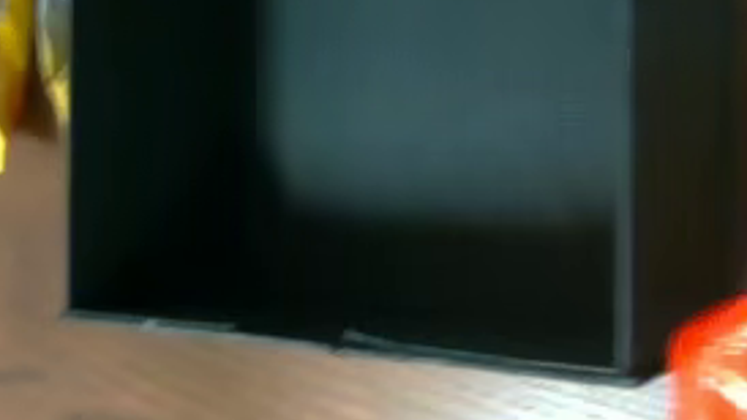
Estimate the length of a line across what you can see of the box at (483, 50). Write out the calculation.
True span ≈ 21.3 cm
Opposite edges: (74, 50), (737, 50)
Span in pixels = 737 − 74 = 663 px
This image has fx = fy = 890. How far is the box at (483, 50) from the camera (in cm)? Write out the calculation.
Depth = focal length × true span ÷ span in pixels = 890 × 21.3 ÷ 663 = 28.6 cm
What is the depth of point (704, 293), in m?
0.229
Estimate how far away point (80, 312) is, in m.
0.292
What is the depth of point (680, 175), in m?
0.213
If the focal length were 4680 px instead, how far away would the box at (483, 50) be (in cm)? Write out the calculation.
Depth = focal length × true span ÷ span in pixels = 4680 × 21.3 ÷ 663 = 150.4 cm
